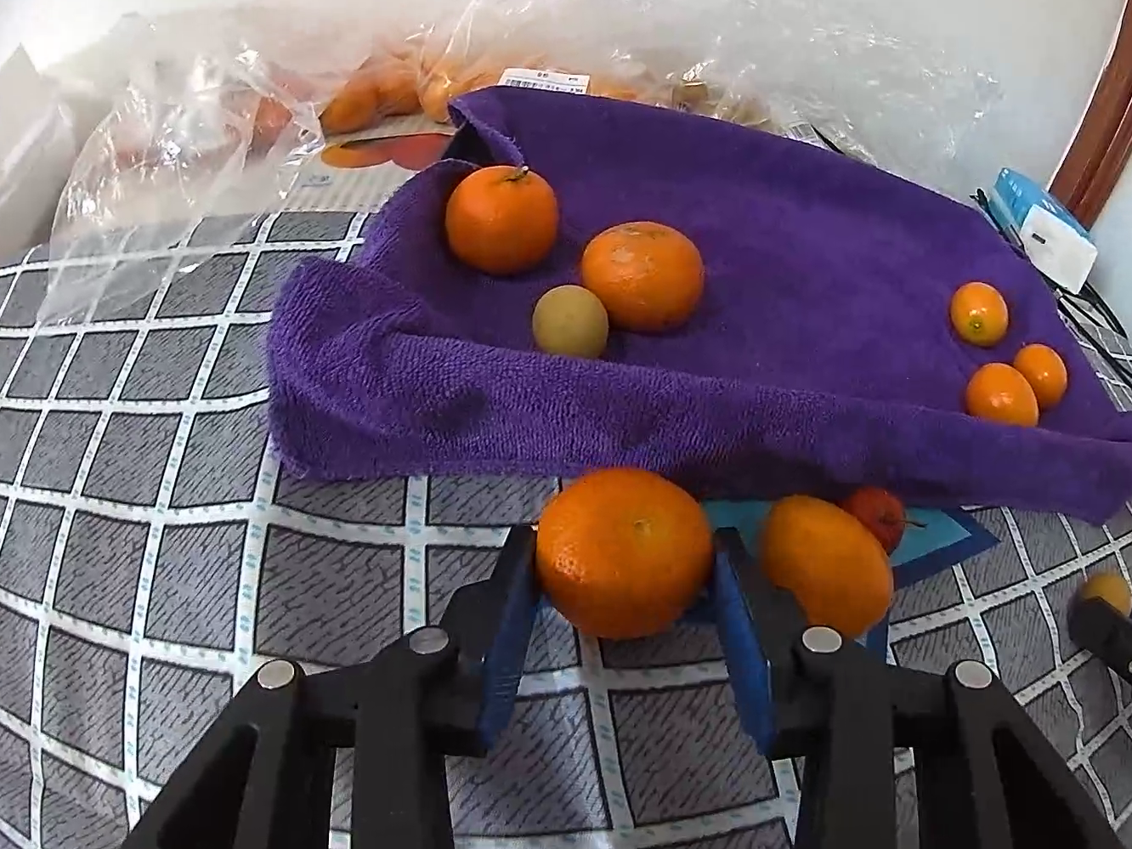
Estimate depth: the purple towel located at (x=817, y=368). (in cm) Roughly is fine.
18 cm or so.
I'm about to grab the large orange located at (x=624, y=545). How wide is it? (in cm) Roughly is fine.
My estimate is 4 cm.
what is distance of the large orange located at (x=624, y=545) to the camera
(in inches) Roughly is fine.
It's about 4 in away.
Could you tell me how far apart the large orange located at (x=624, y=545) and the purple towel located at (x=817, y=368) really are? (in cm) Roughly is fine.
The distance is about 12 cm.
